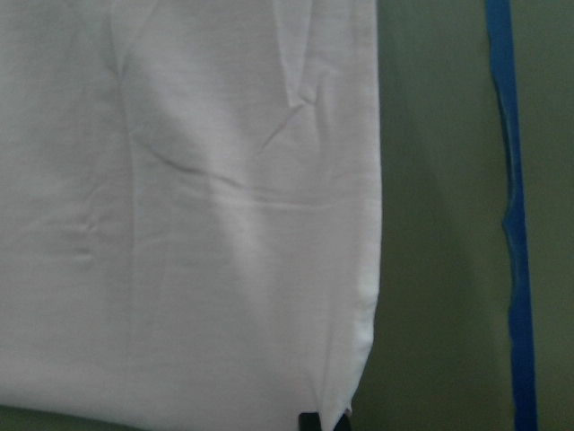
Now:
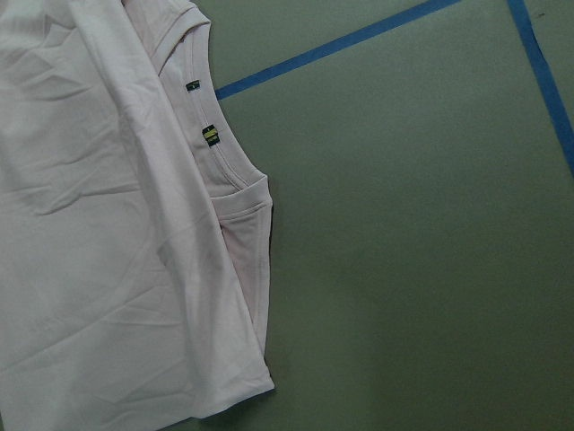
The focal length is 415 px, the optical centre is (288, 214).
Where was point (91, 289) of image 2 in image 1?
out of view
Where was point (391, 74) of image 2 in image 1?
out of view
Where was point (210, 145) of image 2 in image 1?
out of view
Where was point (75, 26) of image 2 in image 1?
out of view
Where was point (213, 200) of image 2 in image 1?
out of view
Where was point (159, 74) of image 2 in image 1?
out of view
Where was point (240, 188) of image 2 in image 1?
out of view
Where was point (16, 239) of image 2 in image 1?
out of view
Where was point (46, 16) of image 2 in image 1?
out of view
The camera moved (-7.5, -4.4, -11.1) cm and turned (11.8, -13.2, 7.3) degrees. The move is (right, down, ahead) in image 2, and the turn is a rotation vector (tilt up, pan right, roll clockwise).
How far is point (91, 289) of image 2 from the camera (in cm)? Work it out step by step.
Match in image 1: out of view, so can't triangulate
Depth by eye ≈ 37.7 cm
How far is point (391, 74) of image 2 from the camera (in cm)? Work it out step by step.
Match in image 1: out of view, so can't triangulate
Depth by eye ≈ 31.5 cm
